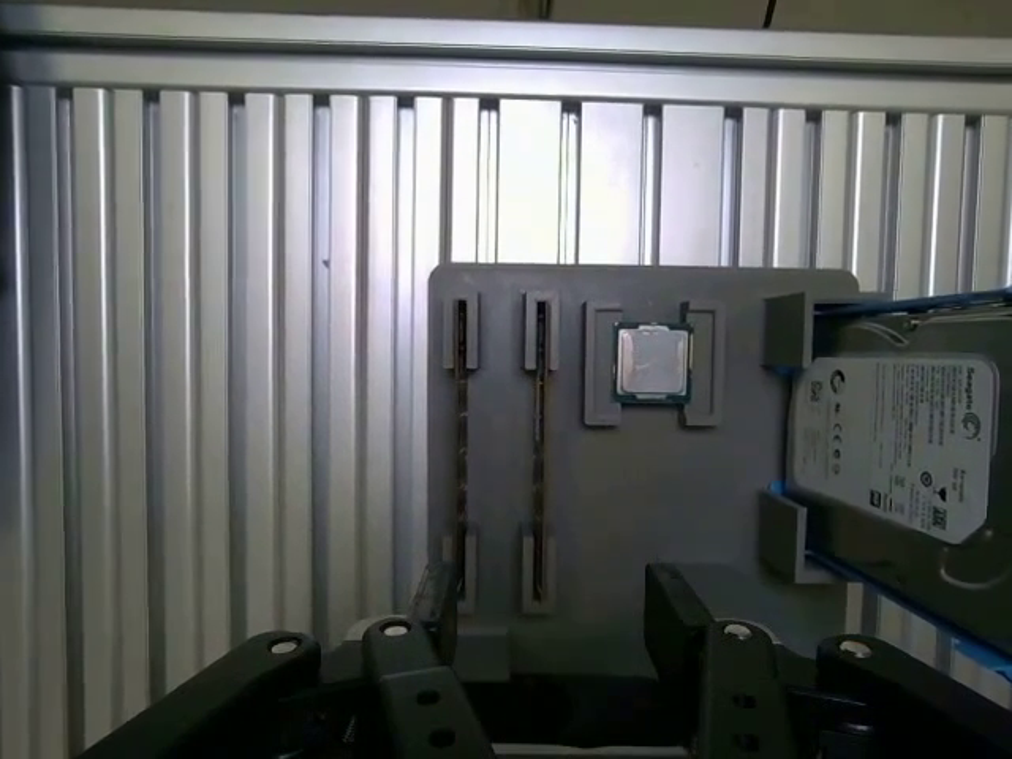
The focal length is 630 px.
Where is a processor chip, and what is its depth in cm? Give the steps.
Position in the image: (652, 351)
Edge pixels: (653, 324), (653, 402)
Apparent span = 402 - 324 = 78 px
Physical span ≈ 3.5 cm
Distance = focal length * physical span / apparent span = 630 * 3.5 / 78 = 28.3 cm
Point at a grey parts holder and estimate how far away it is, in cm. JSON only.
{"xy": [649, 483], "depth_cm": 29.8}
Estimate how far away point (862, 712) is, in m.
0.096
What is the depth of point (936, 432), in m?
0.200
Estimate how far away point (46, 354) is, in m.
0.295
